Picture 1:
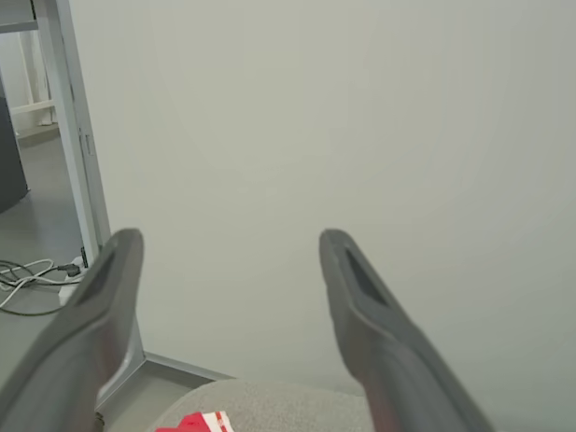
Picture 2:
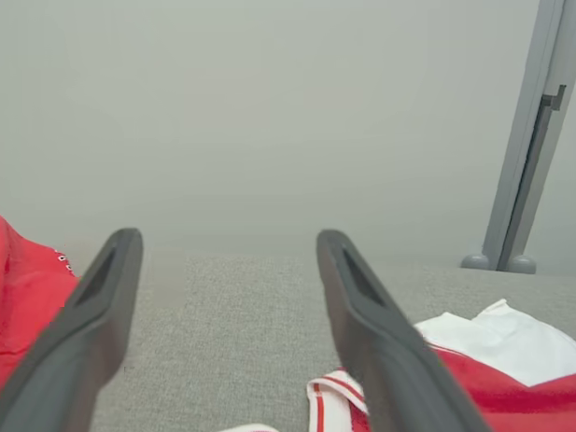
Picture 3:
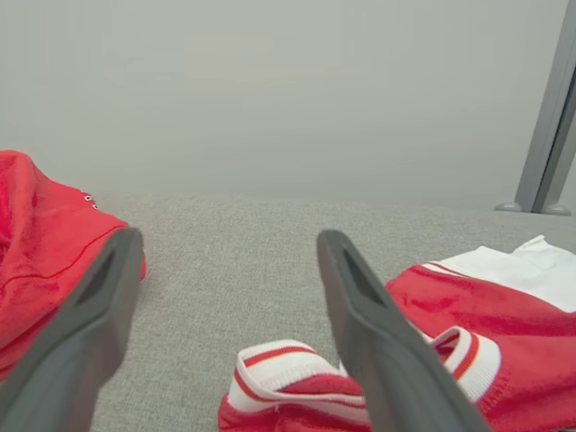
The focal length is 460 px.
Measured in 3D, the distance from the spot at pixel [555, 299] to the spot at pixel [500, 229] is one hundred twelve millimetres.
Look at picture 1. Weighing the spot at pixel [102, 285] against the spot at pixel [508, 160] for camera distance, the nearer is the spot at pixel [102, 285].
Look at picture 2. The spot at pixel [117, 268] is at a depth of eighty-four millimetres.
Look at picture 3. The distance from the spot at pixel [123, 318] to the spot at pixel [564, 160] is seven hundred fifty-five millimetres.
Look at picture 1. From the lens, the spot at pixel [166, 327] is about eight hundred forty-six millimetres away.
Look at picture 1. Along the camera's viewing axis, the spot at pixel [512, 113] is five hundred twelve millimetres out.
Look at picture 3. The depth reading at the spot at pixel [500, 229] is four hundred four millimetres.
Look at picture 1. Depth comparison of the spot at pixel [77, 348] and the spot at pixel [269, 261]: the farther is the spot at pixel [269, 261].
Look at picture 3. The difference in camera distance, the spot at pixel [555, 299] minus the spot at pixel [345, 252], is two hundred three millimetres.
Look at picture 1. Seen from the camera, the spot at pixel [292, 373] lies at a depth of seven hundred sixty-six millimetres.
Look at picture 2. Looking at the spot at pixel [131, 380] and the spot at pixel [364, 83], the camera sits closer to the spot at pixel [131, 380].
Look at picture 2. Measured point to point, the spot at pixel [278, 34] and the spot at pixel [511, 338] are four hundred ninety-four millimetres apart.
